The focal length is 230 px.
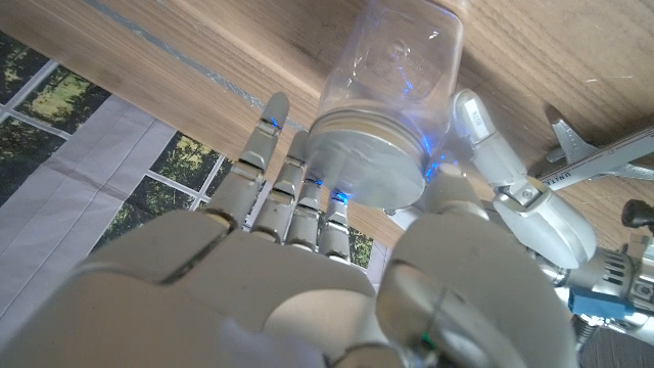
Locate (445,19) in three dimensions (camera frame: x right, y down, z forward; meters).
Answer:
(0.075, -0.104, 0.149)

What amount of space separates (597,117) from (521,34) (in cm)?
9.8

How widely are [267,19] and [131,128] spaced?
0.461m

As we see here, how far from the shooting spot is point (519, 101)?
7.95 inches

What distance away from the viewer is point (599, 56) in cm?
15.9

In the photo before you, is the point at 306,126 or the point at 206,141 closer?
the point at 306,126

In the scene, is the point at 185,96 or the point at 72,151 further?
the point at 72,151

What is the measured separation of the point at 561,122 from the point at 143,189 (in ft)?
2.139

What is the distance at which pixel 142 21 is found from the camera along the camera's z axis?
29.3cm

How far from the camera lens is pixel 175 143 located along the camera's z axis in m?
0.521

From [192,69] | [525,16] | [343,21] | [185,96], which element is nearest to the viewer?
[525,16]

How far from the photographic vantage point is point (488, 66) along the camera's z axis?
18.9 centimetres

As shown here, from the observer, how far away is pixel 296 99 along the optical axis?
0.302 m

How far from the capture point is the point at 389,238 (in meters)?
0.574

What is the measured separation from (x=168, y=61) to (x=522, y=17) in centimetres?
42.1

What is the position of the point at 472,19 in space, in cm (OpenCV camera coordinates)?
(10.5, -11.7, 16.9)

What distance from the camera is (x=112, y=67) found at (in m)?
0.410
